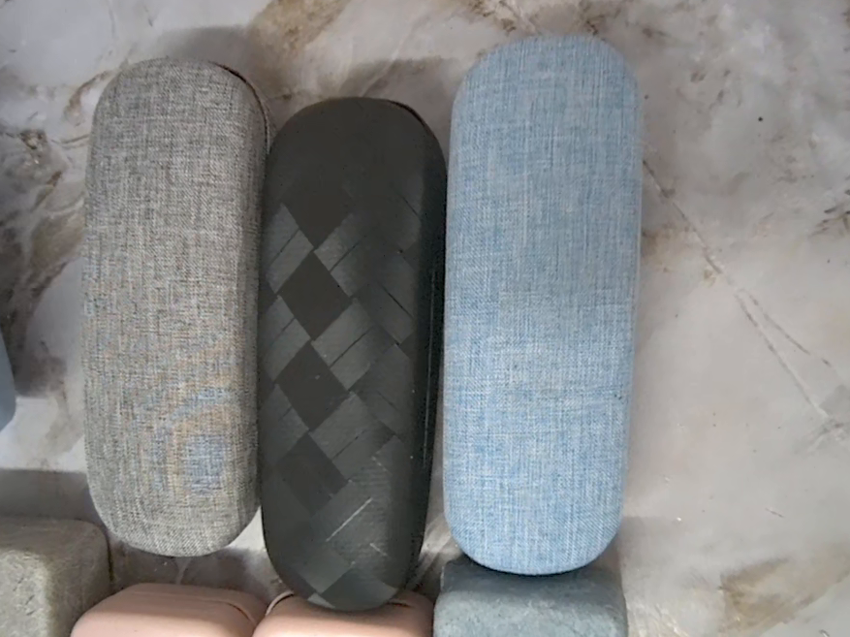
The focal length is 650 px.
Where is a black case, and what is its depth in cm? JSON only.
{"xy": [355, 188], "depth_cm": 20.3}
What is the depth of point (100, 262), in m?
0.218
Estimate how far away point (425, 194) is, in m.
0.204
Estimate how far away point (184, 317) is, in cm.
21.4
